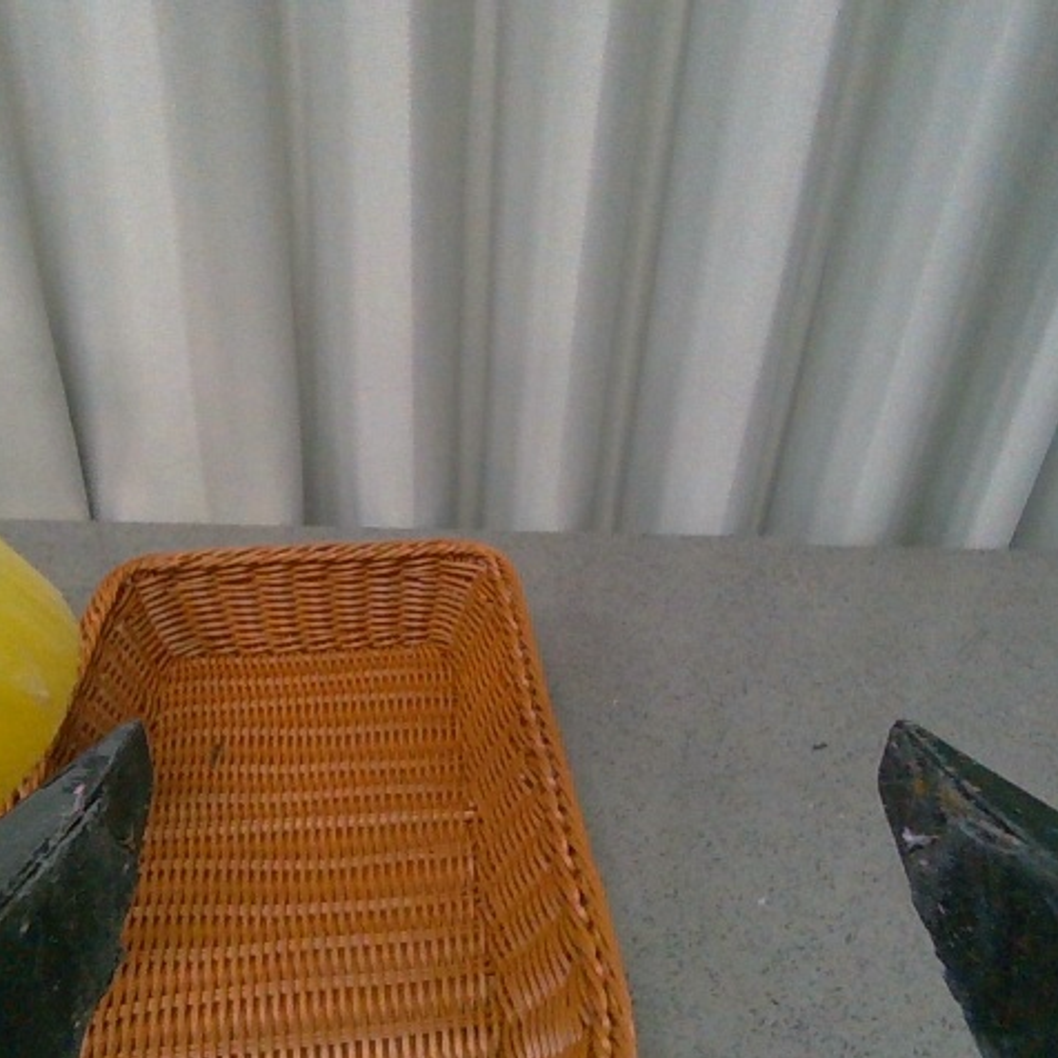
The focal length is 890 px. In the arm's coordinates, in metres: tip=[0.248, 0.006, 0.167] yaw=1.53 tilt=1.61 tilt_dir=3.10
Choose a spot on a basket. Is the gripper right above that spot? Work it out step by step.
Basket: at (367, 879)
Spot straight below the gripper: below the picture
Error right in the picture ≈ -0.039 m
Error up in the picture ≈ 0.204 m
Picture right, in the arm's axes = (cos(yaw), sin(yaw)) = (cos(1.53), sin(1.53)) = (0.041, 0.999)
Picture up, in the arm's axes = (-sin(yaw), cos(yaw)) = (-0.999, 0.041)
Move = error right × picture right + error up × picture up = -0.039 × (0.041, 0.999) + 0.204 × (-0.999, 0.041) = (-0.205, -0.031) m
Target = tip + move = (0.248, 0.006) + (-0.205, -0.031) = (0.043, -0.025) m
Length of the move = √((-0.205)² + (-0.031)²) = 0.207 m
Lined up (within 0.02 m)? 0.207 ≥ 0.02, so no
